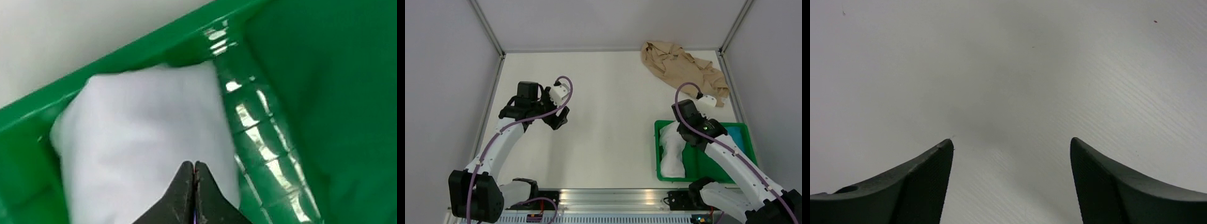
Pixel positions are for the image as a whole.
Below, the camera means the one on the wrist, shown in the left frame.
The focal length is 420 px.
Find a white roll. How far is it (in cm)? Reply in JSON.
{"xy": [131, 134], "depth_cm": 20.5}
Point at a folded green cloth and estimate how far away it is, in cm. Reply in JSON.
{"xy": [361, 70], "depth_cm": 21.3}
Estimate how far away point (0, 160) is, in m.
0.217
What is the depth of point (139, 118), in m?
0.206
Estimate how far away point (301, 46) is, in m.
0.222
